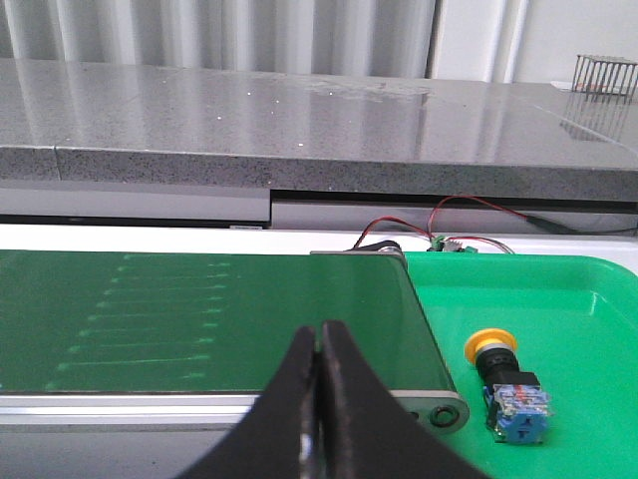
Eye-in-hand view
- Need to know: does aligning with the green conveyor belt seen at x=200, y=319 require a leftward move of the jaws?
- yes
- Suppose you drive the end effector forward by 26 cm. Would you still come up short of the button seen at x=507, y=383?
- no
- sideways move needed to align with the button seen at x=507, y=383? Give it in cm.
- 12 cm right
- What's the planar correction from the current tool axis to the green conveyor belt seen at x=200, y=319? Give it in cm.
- 8 cm left, 10 cm down
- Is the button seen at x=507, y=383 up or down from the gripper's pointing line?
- down
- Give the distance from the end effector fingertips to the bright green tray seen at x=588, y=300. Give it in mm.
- roughly 441 mm
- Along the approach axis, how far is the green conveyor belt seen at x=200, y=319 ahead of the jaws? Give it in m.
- roughly 0.18 m
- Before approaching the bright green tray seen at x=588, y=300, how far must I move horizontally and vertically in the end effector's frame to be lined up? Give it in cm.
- 25 cm right, 16 cm down
